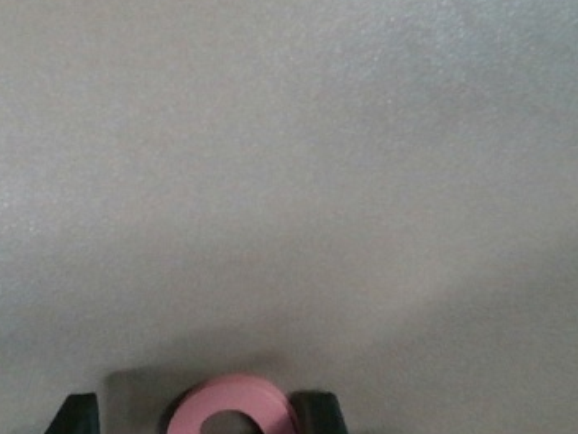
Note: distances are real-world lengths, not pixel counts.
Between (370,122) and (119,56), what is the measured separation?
64 millimetres

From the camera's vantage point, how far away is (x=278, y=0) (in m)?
0.153

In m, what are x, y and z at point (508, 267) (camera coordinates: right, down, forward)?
(0.054, 0.012, 0.161)

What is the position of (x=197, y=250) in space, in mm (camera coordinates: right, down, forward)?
(-23, 8, 159)

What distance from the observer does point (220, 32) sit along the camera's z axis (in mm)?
154

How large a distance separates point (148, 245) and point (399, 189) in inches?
2.52

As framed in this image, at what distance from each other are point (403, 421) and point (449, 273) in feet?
0.129

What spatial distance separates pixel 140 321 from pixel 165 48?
0.227ft

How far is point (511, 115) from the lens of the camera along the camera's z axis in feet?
0.515

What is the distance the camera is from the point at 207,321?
16.1 centimetres

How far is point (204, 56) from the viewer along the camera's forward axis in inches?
6.08

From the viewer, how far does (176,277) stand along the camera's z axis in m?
0.160

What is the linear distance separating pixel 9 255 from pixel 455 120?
0.117m

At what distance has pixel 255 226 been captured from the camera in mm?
159

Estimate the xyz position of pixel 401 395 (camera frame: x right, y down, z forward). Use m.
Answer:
(0.028, 0.045, 0.164)

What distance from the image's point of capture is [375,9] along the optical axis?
6.06 inches

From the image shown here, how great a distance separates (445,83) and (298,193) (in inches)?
1.76

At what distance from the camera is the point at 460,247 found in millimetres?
160
